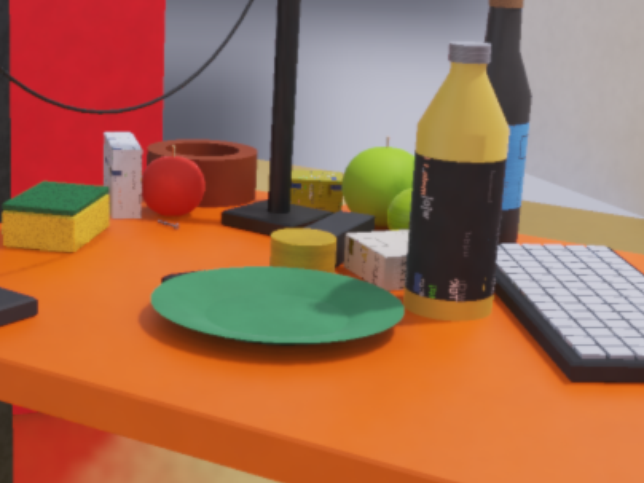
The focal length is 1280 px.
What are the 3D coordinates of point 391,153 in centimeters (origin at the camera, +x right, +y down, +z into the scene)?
(6.4, -8.2, 119.7)

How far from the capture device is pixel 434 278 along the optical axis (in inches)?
37.23

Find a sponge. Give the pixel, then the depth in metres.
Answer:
[56,217], 1.060 metres

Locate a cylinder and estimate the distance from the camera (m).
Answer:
(303, 249), 1.008 m

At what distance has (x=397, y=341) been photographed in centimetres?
89.6

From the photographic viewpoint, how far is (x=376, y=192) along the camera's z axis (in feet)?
3.885

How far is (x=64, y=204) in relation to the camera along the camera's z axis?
107.3 centimetres

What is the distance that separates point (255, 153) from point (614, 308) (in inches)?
18.32

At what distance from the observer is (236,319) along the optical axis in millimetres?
910

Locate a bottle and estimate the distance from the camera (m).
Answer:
[456, 193], 0.927 m

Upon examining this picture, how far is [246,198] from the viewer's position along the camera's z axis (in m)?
1.284

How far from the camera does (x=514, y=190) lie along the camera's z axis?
1142 mm

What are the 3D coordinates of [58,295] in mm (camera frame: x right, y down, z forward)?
(-199, 41, 953)

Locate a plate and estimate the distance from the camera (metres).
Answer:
(278, 305), 0.949 metres

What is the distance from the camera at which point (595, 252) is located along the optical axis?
110.4cm
